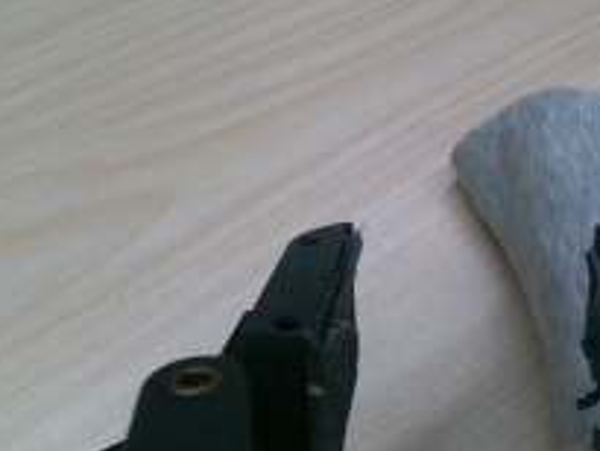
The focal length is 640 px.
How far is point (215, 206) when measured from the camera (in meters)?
0.17

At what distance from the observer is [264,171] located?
0.572 feet

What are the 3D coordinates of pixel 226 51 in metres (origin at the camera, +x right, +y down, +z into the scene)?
(-0.021, -0.053, 0.205)

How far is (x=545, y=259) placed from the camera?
0.366 feet

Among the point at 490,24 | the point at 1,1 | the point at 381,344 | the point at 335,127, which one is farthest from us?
the point at 1,1

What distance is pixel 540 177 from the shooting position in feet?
0.39

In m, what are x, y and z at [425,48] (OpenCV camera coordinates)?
(0.040, -0.056, 0.199)

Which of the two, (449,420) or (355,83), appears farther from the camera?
(355,83)

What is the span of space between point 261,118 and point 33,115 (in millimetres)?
63

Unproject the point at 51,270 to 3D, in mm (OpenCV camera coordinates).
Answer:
(-57, 11, 163)

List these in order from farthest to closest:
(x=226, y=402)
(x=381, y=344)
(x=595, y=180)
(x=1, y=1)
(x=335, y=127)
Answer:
(x=1, y=1) > (x=335, y=127) > (x=381, y=344) > (x=595, y=180) > (x=226, y=402)

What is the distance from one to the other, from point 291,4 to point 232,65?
1.35 inches

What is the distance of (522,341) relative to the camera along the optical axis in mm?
137

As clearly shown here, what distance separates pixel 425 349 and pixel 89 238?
87 mm

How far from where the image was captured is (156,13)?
21.9 centimetres

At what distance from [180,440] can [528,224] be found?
0.271 ft

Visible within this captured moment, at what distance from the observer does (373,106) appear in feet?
0.61

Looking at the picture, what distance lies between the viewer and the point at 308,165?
174mm

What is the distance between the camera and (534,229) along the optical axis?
11.7 cm

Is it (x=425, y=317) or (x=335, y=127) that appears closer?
(x=425, y=317)

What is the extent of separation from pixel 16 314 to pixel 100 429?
0.04m

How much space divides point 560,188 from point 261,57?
0.12m
